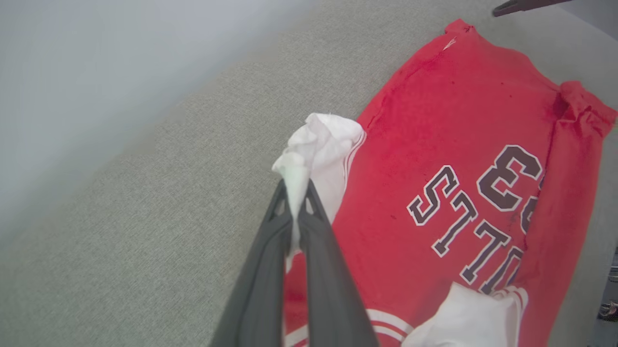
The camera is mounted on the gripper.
Input: Guess how far the surface at (441, 195) is from the lens. Answer in centimetres. Round it. Return JSON.
Output: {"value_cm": 23}
Input: Compare the surface at (502, 228) with the surface at (442, 114): which one is closer to the camera? Return JSON.
Output: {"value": "surface at (502, 228)"}
Input: Taking 70 centimeters as the threshold, is the surface at (545, 122) beyond it from the camera? Return JSON.
Output: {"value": false}
Input: Work out whether the surface at (209, 207) or the surface at (379, 38) is the more distant one. Return JSON.
Output: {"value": "surface at (379, 38)"}
Input: camera to the surface at (572, 114) distance pls
Answer in centimetres. Round it. Return JSON.
Output: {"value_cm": 26}
Input: What distance is there between the surface at (441, 195) and the surface at (572, 114)? Answer in centimetres. Round it. Return JSON.
Output: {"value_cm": 20}
